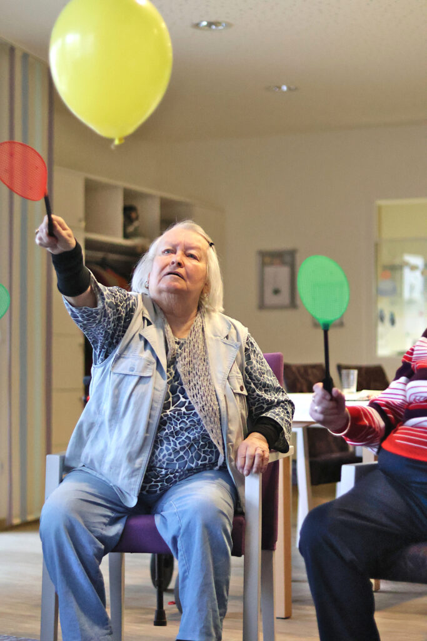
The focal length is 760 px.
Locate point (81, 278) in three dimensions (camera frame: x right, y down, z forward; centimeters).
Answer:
(-32, -10, 184)

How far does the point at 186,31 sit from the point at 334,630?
3.63 meters

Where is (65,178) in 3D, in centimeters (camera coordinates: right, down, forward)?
(-97, -93, 496)

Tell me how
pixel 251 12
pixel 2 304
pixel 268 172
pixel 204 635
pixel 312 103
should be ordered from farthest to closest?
pixel 268 172 > pixel 312 103 > pixel 251 12 > pixel 2 304 > pixel 204 635

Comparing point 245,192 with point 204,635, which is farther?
point 245,192

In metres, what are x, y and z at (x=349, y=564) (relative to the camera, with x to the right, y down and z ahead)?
(0.29, 0.53, 1.64)

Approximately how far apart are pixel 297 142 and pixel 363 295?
1467 mm

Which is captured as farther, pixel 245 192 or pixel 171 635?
pixel 245 192

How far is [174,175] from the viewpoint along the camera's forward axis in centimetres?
702

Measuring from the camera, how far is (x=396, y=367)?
20.8ft

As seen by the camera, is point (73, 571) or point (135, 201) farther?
point (135, 201)

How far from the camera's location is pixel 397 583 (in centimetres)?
307

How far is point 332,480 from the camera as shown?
3.63m

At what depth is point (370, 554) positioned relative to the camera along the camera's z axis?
1.65 m

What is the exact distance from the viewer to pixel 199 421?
2.01 m

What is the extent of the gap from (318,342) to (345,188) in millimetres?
1346

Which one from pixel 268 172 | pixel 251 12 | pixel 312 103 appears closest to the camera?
pixel 251 12

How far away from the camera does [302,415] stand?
2.67m

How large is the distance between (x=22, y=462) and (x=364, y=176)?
3772 millimetres

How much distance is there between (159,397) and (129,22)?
0.92 metres

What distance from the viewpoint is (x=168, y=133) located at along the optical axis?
661cm

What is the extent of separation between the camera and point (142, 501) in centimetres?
201

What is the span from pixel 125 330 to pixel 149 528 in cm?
53
